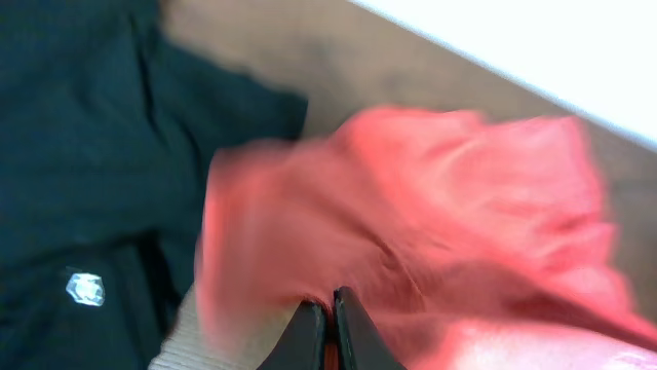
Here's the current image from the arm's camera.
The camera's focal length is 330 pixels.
Query: Width of the small white logo at pixel (85, 289) greater than 4.3cm?
Result: No.
Query: How far off is the dark garment from whoever took this picture?
Result: 25.9cm.
Query: How far is the small white logo at pixel (85, 289) from where the picture was taken?
Result: 19.6cm.
